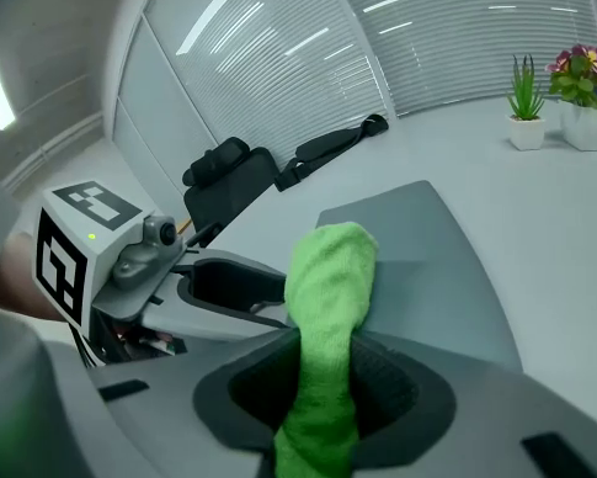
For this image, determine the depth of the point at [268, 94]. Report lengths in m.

0.808 m.

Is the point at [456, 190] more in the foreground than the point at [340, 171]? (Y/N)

Y.

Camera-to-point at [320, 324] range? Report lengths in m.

0.093 m.

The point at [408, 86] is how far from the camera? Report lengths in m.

0.526 m.

